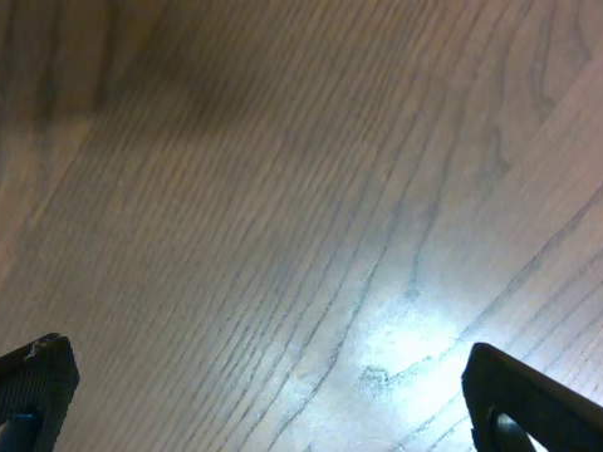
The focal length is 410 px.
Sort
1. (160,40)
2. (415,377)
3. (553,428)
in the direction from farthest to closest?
(415,377) → (160,40) → (553,428)

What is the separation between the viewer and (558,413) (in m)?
0.07

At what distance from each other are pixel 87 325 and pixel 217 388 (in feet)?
0.25

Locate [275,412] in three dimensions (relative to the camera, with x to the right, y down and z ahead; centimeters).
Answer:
(-1.4, 10.1, 22.0)

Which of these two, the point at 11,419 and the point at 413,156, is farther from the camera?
the point at 413,156

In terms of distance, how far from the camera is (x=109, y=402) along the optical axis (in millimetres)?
206

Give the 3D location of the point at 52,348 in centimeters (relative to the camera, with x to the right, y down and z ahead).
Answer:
(-5.3, 2.6, 8.2)

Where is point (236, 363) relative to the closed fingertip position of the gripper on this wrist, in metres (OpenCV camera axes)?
(-0.025, 0.038, 0.117)

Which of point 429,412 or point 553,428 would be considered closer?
point 553,428

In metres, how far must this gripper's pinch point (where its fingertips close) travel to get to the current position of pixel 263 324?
0.12

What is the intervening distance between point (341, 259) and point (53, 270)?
143 mm

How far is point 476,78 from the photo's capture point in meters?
0.20

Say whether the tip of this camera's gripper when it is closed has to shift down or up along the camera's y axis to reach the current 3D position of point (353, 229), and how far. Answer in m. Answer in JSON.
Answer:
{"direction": "up", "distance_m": 0.033}

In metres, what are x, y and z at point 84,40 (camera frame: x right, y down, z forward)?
(-0.097, -0.083, 0.173)

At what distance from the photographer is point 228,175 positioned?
0.634 ft

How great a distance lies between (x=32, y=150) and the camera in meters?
0.18

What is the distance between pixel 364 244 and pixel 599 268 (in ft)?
0.42

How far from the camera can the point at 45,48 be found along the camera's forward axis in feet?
0.56

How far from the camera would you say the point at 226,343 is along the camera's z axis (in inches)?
8.23

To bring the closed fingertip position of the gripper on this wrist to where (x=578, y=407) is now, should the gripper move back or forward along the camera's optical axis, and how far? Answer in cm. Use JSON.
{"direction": "back", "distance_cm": 2.6}

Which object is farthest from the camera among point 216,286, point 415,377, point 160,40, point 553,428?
point 415,377

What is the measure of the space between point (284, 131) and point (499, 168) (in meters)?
0.11

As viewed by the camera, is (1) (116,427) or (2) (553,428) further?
(1) (116,427)

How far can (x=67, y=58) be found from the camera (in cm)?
17.3

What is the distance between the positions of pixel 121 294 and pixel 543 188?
8.62 inches

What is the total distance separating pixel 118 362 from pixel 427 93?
204 mm

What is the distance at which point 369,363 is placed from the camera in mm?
222
